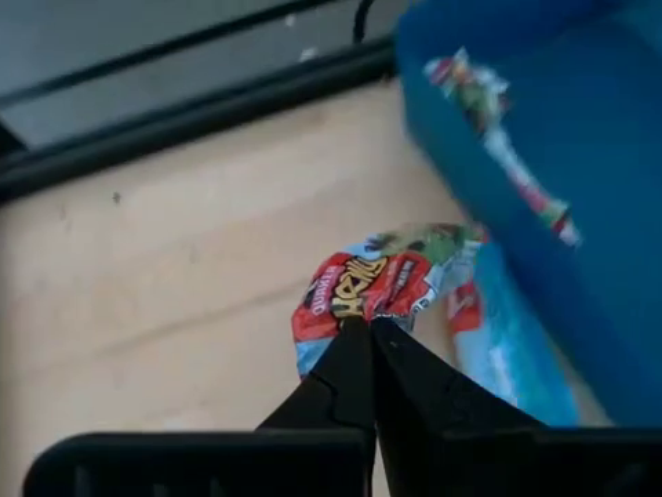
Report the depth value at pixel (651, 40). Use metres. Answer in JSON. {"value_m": 0.286}
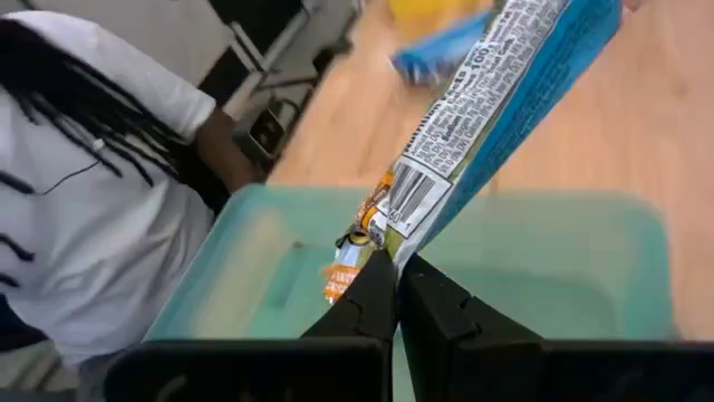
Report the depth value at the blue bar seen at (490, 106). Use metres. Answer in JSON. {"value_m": 0.090}
